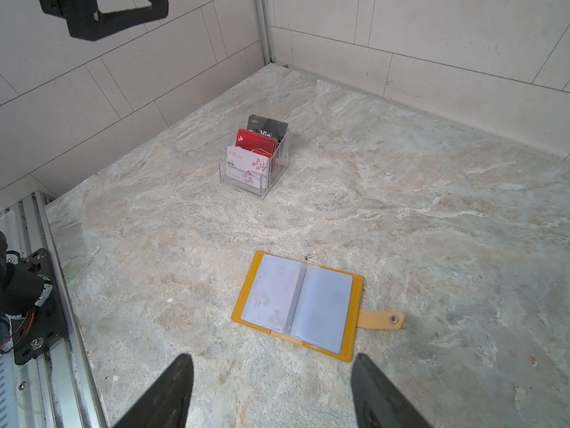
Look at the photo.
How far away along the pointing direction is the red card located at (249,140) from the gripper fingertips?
I'd say 41.4 cm.
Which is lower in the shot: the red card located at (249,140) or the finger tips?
The finger tips are lower in the shot.
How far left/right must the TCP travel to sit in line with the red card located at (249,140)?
About 2.9 cm to the left.
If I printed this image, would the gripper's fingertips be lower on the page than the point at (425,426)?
No.
